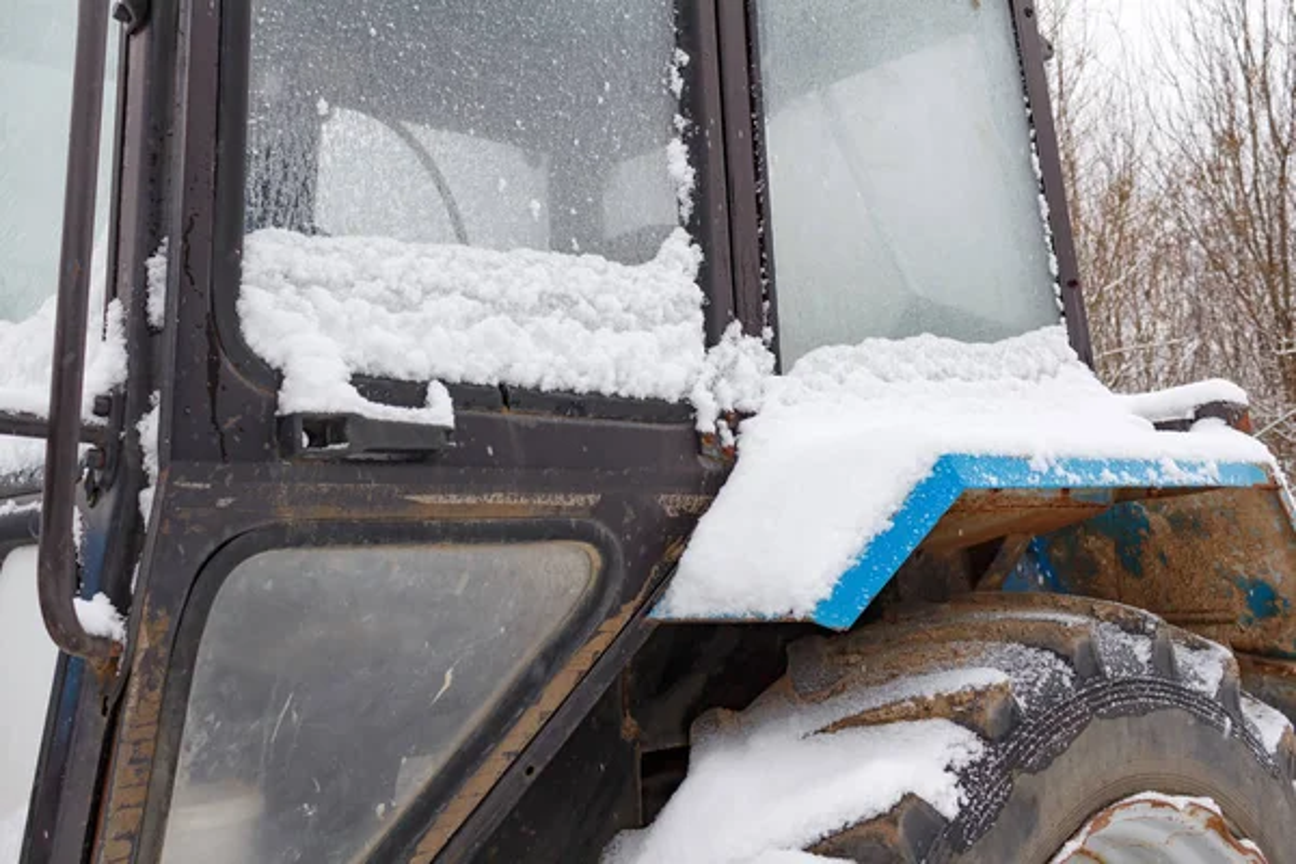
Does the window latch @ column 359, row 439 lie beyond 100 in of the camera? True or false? False.
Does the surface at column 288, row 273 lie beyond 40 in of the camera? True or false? True.
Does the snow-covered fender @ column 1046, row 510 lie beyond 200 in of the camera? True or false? False.
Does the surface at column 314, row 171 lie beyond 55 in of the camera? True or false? True.
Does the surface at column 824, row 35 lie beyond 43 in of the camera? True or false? True.
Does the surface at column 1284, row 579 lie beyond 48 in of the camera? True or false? True.
